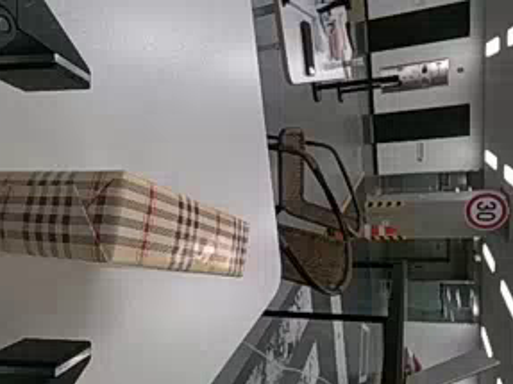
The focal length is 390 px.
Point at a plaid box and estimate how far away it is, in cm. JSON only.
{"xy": [95, 217], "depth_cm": 12.3}
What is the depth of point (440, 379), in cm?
107.6
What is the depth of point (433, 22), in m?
8.630
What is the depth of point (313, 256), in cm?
157.0
